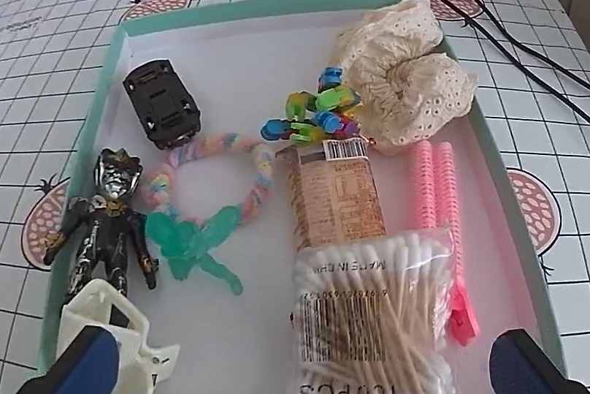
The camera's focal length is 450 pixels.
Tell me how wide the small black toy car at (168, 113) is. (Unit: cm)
Roughly 3.4 cm.
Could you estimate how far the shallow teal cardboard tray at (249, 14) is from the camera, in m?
Close to 0.314 m.
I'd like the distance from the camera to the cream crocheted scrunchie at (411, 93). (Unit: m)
About 0.234 m from the camera.
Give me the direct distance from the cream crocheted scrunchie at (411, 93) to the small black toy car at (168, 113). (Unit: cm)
Straight line: 13.7 cm.
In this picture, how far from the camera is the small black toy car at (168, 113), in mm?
Close to 247 mm.
